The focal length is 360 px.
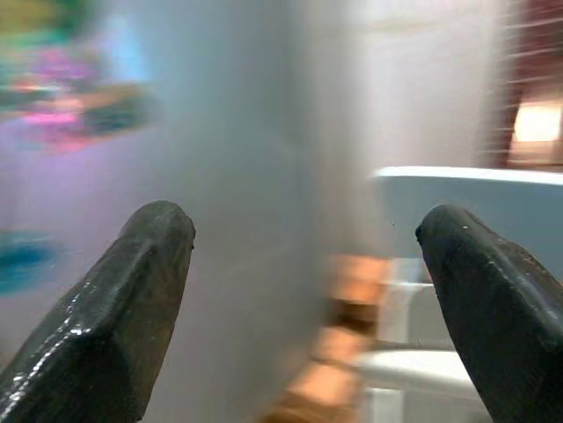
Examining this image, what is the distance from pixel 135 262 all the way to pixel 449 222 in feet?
0.236

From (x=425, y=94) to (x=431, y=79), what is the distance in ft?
0.117

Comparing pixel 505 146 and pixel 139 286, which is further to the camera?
pixel 505 146

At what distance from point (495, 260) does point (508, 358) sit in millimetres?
18

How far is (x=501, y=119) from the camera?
0.813 metres

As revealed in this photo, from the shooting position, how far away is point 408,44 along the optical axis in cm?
81.9

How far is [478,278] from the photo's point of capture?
2.89 inches

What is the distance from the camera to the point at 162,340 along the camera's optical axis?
0.076 metres

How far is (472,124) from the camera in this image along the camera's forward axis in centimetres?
84.1

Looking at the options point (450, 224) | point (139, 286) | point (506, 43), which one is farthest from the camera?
point (506, 43)

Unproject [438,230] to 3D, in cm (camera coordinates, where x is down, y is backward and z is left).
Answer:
(0.5, -9.0, -4.0)

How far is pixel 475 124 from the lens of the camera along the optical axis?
840mm

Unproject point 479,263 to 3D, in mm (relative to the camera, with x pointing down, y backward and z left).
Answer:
(11, -73, -41)

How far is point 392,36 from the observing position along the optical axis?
82.3 cm

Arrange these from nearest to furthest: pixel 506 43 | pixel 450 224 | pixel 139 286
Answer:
pixel 139 286, pixel 450 224, pixel 506 43

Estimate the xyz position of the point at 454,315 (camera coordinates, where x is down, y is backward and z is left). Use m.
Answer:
(0.025, -0.083, -0.040)

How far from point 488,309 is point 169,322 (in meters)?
0.068

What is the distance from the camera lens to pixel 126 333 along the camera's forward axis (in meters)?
0.061

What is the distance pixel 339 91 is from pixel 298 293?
0.516m

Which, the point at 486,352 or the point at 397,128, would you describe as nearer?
the point at 486,352

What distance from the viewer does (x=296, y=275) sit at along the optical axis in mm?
871

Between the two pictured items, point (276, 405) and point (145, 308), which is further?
point (276, 405)

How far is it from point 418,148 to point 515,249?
91.6 centimetres
